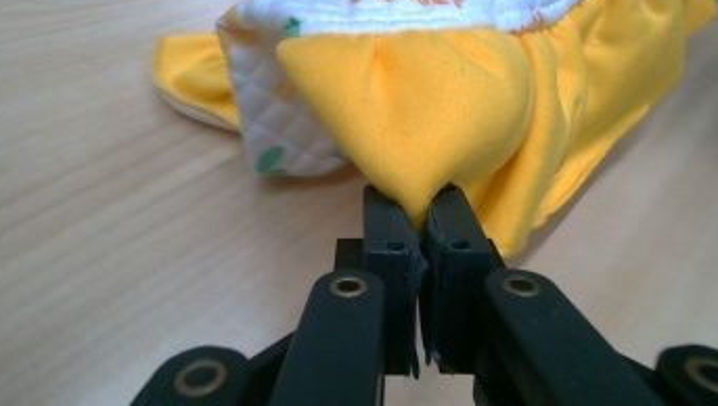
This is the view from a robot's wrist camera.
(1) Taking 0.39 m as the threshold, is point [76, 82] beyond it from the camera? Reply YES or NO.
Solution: NO
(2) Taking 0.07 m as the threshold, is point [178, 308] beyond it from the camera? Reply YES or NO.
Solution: YES
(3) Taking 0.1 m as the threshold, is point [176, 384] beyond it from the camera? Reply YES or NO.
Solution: NO
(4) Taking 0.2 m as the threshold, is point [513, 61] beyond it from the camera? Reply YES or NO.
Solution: NO
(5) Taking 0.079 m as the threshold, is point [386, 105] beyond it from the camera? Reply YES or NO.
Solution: YES
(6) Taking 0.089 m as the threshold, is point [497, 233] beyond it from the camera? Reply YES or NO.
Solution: YES
